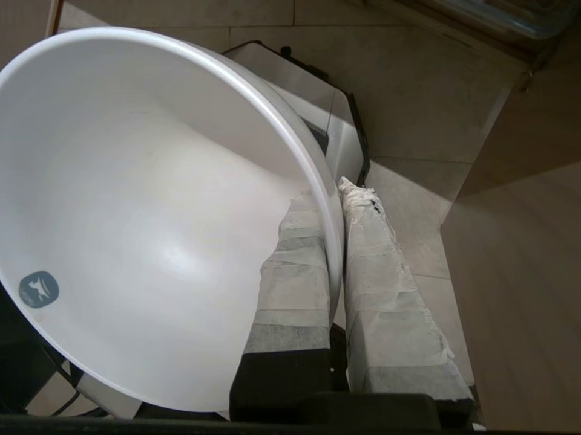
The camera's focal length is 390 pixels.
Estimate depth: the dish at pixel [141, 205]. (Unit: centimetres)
17.9 centimetres
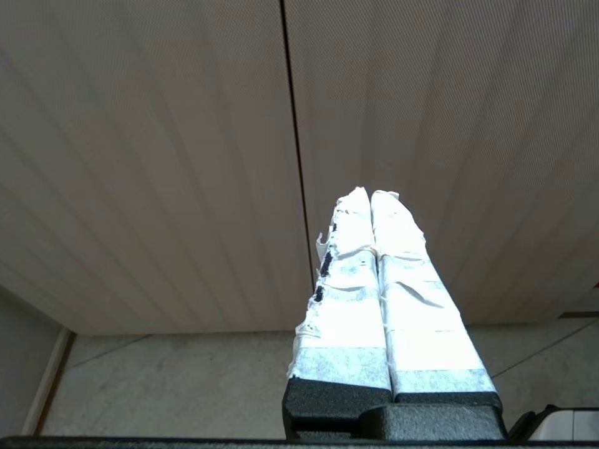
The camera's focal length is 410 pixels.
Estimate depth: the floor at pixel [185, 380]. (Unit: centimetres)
72.1 centimetres
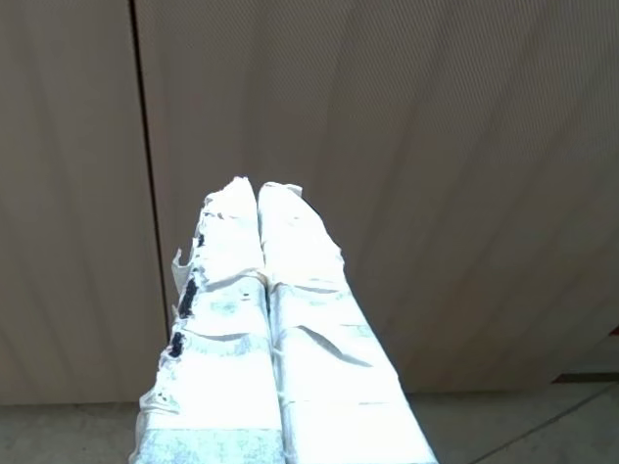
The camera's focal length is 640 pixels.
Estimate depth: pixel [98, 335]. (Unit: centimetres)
53.1 centimetres
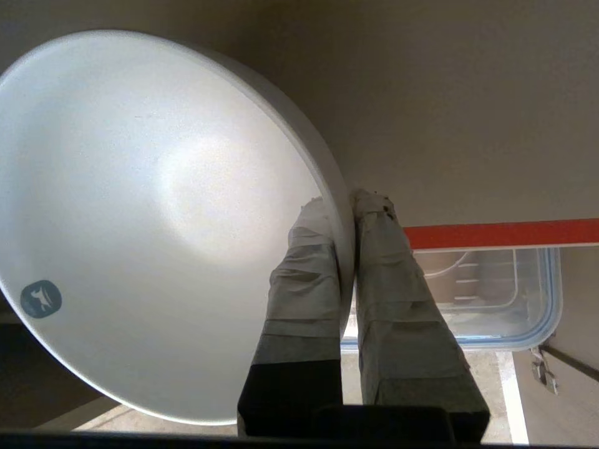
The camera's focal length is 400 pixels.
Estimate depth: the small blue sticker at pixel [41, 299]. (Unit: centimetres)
14.1 centimetres
